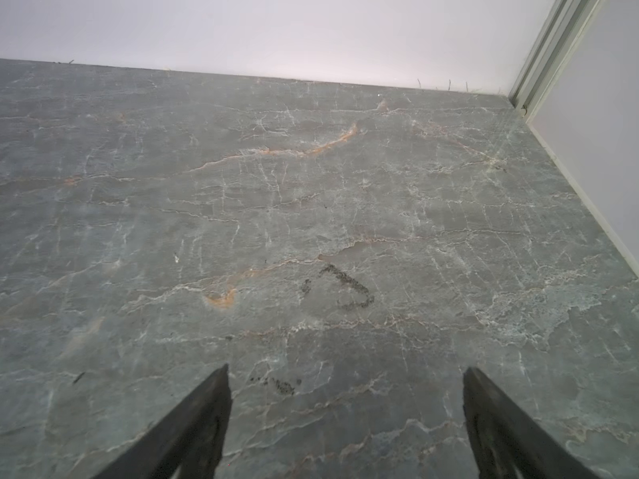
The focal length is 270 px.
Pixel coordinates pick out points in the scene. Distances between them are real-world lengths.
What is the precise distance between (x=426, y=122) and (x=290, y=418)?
1.005 ft

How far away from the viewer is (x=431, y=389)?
14.7 centimetres

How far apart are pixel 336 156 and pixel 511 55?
0.312m

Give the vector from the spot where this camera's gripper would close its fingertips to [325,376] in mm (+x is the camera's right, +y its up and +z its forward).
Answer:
(-4, -24, 58)

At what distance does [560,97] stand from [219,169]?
1.383 feet

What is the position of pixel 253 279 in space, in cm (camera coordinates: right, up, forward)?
(-4.4, -2.5, 19.0)

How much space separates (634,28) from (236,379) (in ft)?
1.484

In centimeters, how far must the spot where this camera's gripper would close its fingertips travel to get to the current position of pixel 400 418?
7.0

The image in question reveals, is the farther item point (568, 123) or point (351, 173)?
point (568, 123)

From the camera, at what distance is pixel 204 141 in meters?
0.281

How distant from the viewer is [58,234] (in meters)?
0.215

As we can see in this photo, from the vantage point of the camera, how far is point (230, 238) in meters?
0.210

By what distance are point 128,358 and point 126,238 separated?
8.7cm

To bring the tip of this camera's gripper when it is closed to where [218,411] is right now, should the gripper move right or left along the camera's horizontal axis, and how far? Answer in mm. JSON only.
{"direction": "left", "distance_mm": 40}

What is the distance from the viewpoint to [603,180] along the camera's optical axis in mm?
242

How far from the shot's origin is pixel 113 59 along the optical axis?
1.316 ft

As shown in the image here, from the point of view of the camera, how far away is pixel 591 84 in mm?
271

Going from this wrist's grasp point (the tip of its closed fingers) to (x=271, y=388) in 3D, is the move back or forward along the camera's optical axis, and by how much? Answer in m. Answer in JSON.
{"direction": "forward", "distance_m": 0.056}

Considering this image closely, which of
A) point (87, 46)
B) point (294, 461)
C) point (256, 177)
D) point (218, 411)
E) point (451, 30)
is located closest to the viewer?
point (218, 411)

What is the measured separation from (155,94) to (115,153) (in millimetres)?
107

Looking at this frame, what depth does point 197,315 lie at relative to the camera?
0.176 m

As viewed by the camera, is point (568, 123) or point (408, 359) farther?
point (568, 123)

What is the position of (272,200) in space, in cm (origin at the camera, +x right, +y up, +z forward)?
(-3.8, 3.2, 23.3)

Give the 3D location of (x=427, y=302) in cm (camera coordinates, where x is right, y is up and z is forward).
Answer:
(7.4, -4.0, 17.6)

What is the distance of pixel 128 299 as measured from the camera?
0.183 metres

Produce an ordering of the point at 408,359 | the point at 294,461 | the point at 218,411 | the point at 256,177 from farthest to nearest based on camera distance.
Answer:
the point at 256,177
the point at 408,359
the point at 294,461
the point at 218,411

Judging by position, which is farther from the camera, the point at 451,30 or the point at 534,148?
the point at 451,30
